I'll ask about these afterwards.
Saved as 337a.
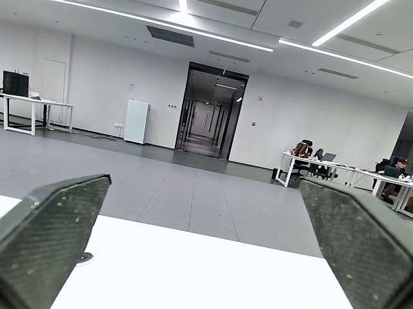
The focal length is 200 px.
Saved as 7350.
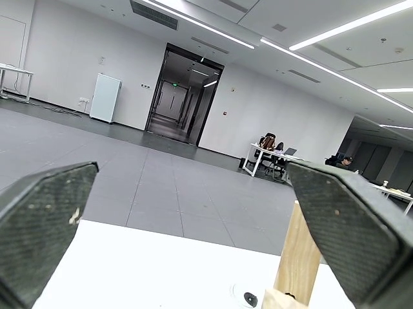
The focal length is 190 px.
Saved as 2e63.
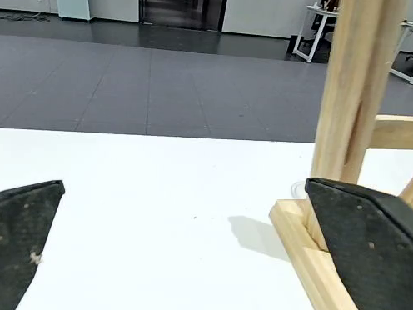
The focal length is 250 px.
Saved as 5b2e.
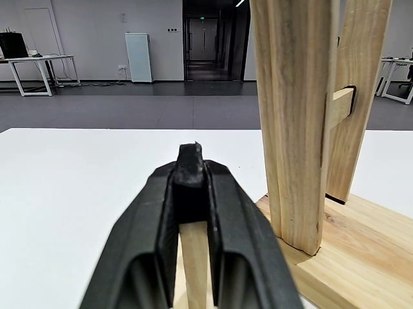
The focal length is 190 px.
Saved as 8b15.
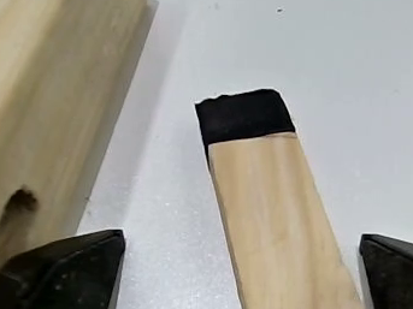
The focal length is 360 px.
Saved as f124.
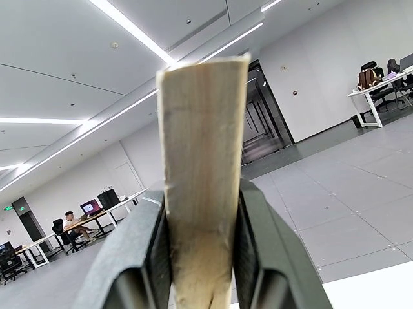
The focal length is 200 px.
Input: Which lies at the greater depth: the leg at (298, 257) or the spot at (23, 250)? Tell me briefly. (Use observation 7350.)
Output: Probably the leg at (298, 257).
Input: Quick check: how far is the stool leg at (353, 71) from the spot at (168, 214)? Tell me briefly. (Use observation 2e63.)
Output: About 207 mm, straight-line.
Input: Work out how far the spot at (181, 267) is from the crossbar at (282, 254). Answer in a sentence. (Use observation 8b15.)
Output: My estimate is 29 mm.
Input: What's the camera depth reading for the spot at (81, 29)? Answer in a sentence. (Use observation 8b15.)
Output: That's 106 mm.
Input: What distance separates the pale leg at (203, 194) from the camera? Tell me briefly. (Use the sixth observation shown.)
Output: Looks like 63 mm.
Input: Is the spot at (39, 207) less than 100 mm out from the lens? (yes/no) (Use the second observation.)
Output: yes
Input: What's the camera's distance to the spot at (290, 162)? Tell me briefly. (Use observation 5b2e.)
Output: Roughly 100 mm.
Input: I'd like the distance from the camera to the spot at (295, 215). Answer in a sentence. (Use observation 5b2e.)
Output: I'd estimate 115 mm.
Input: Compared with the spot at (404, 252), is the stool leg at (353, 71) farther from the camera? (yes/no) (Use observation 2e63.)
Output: yes
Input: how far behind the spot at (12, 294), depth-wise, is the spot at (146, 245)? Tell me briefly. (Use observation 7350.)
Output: 347 mm, approximately.
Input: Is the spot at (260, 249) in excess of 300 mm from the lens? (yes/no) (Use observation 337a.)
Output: yes
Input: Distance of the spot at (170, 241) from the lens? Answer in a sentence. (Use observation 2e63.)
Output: Its depth is about 241 mm.
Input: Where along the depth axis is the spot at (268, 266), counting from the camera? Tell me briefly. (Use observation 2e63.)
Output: Approximately 236 mm.
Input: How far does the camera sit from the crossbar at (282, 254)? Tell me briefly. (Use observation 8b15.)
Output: Approximately 79 mm.
